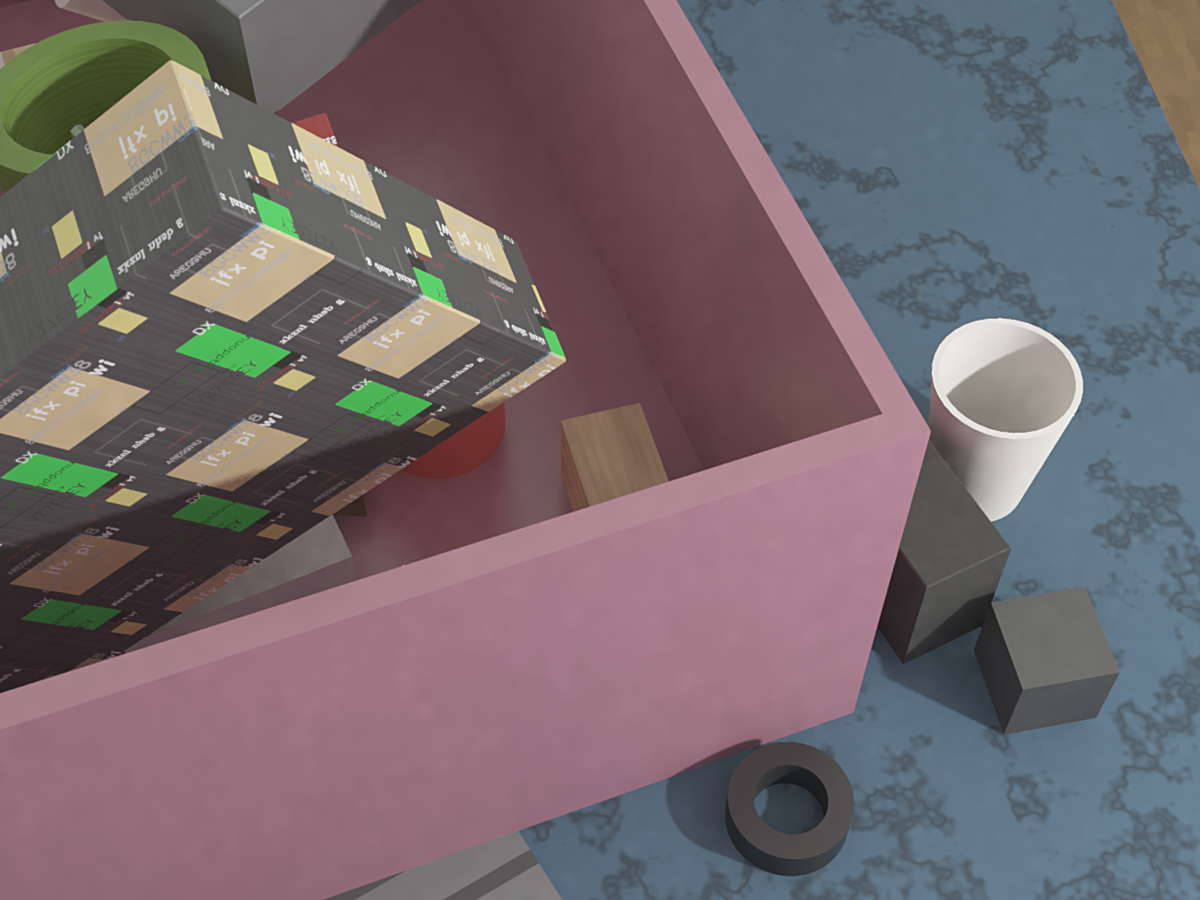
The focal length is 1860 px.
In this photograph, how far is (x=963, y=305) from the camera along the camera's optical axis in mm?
975

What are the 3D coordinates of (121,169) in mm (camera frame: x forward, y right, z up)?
(584, -150, 88)

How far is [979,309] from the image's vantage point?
97.3cm

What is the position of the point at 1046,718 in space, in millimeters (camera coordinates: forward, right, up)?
(829, 199, -119)

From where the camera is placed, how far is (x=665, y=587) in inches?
26.69

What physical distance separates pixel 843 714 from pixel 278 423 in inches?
11.87

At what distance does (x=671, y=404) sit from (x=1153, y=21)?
1.379m

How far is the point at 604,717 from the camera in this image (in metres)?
0.747

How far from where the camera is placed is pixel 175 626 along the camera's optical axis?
83.3 cm

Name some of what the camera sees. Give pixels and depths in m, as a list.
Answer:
- block [1045,660]: 0.807 m
- box [221,357]: 0.632 m

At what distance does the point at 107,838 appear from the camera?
0.672 metres

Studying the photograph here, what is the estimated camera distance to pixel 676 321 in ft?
2.884

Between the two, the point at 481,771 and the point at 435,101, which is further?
the point at 435,101

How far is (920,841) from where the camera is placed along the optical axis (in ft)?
2.642

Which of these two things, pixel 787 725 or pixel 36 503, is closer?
pixel 36 503

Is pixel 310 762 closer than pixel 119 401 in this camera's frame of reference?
No

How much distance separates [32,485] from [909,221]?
0.524 metres

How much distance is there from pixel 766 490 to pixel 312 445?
180mm
